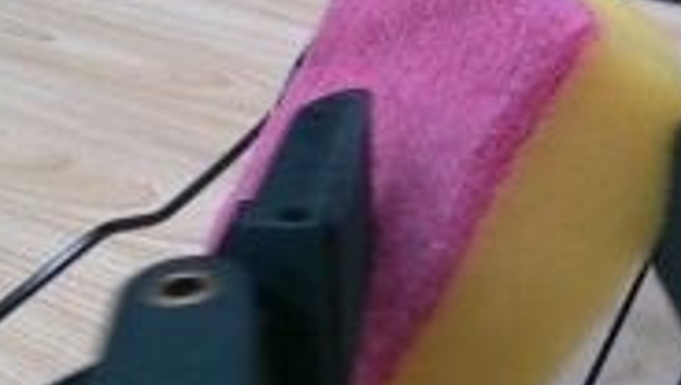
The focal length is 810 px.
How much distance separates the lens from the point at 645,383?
199mm

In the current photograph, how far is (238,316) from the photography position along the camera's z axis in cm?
6.9

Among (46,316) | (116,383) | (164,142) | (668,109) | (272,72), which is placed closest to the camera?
(116,383)

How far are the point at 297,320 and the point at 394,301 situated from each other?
2.3cm

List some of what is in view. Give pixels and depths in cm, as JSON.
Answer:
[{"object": "sponge", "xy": [501, 186], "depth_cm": 9.2}]

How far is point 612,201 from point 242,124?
22.3 cm

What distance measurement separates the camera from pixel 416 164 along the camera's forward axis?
0.337 ft

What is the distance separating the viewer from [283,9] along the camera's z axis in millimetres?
360

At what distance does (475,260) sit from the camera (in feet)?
0.310

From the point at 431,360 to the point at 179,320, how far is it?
39mm

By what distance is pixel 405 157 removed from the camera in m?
0.106

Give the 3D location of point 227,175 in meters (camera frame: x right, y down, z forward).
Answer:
(-0.037, -0.006, 0.284)

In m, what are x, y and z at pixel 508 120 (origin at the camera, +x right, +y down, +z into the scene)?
(0.020, -0.008, 0.091)

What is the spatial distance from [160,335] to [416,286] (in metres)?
0.037

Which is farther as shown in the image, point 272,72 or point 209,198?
point 272,72

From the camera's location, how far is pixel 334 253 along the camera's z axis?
0.077m

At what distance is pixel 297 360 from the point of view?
0.260 feet
